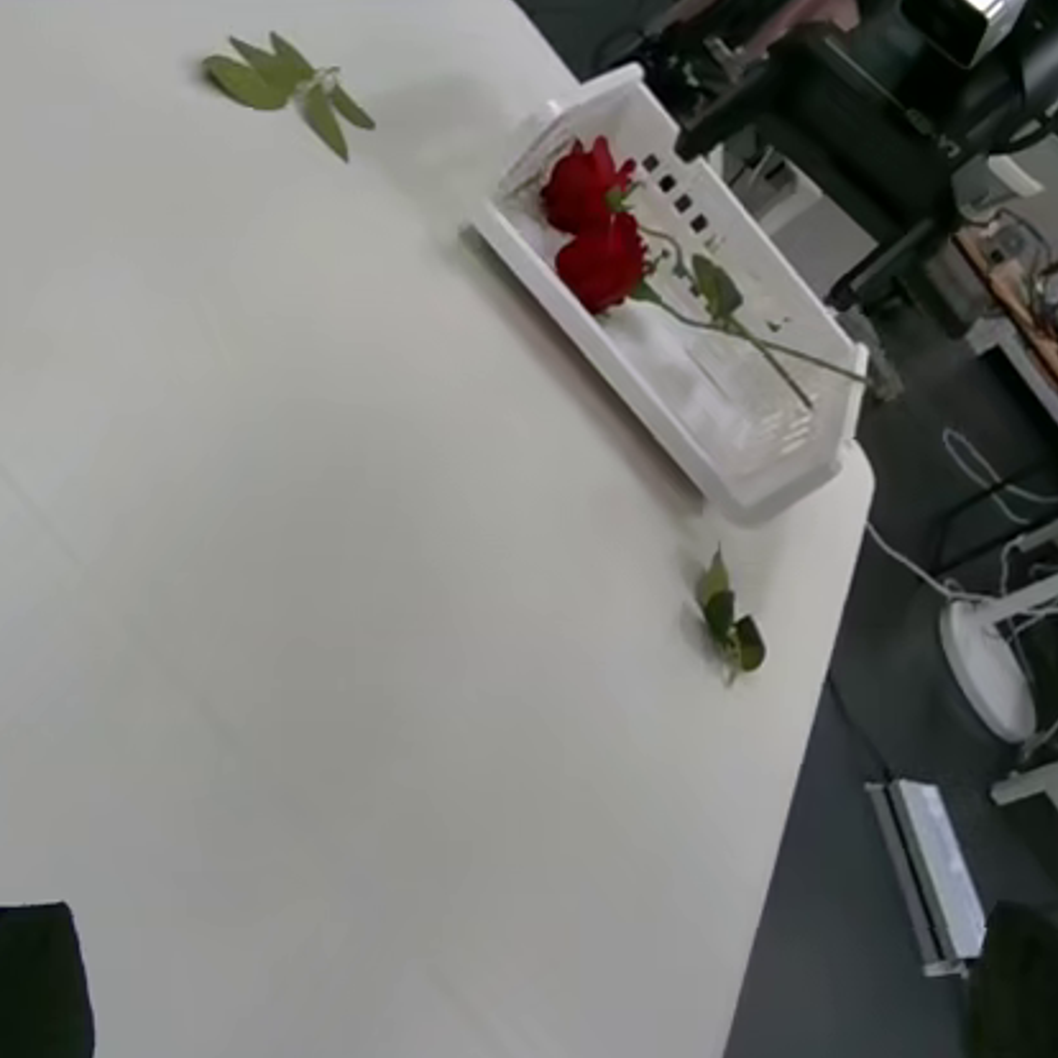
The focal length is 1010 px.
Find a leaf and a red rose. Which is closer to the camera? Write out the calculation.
Leaf: pixel (238, 83), depth ~ 68.1 cm
Red rose: pixel (601, 269), depth ~ 81.7 cm
Compare the depths: 68.1 < 81.7
Closer to the camera: leaf
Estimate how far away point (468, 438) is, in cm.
66.4
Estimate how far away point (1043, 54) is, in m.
0.443
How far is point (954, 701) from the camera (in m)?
2.823
